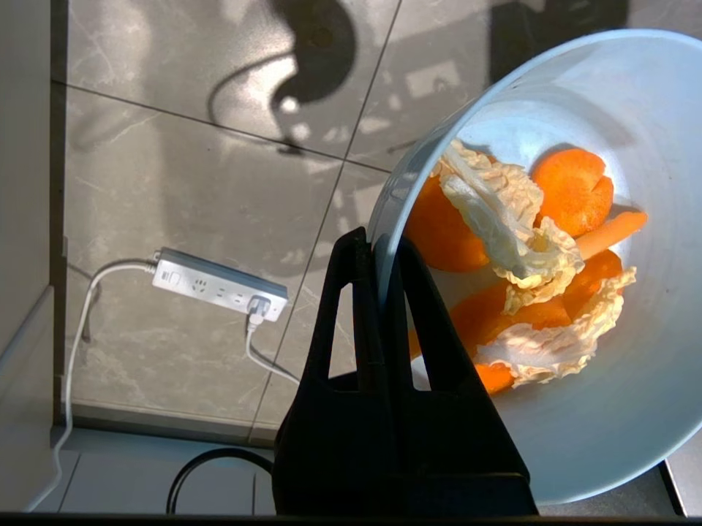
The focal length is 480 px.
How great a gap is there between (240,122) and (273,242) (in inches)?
7.67

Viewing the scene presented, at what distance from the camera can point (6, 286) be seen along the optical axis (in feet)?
1.586

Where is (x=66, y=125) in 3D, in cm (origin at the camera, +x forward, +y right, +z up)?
(60.7, -37.5, 18.2)

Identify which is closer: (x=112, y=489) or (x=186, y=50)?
(x=186, y=50)

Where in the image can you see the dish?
(683, 351)

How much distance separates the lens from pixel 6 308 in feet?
1.621

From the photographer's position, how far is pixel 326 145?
2.204 ft

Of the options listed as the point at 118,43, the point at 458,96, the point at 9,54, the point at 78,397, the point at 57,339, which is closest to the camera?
the point at 9,54

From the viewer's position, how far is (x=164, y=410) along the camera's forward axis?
937 millimetres

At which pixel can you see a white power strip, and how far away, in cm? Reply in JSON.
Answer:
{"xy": [219, 283], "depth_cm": 73.9}

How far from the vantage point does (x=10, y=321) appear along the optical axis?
0.515m

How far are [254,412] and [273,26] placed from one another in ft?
2.387

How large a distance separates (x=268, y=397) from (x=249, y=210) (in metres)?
0.427

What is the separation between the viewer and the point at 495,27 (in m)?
0.617

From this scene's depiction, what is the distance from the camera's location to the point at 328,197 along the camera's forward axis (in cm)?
71.7

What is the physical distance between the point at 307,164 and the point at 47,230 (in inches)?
13.78

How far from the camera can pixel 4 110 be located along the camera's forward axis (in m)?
0.404

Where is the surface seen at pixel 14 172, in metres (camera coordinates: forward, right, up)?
(0.450, -0.332, 0.089)

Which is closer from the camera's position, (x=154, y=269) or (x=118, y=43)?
(x=118, y=43)
